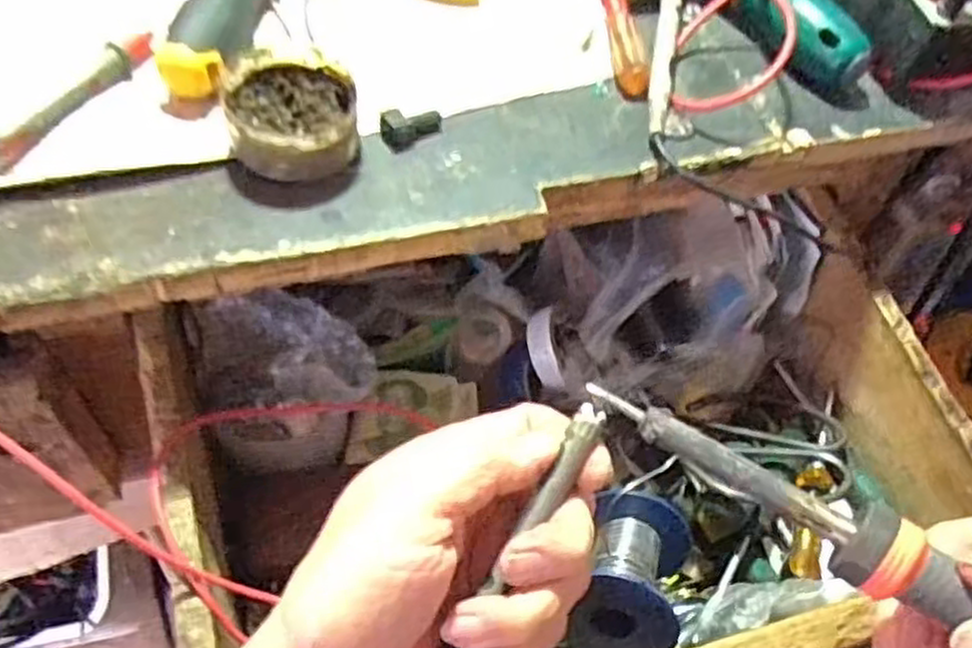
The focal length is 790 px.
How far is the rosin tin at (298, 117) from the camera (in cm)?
33.0
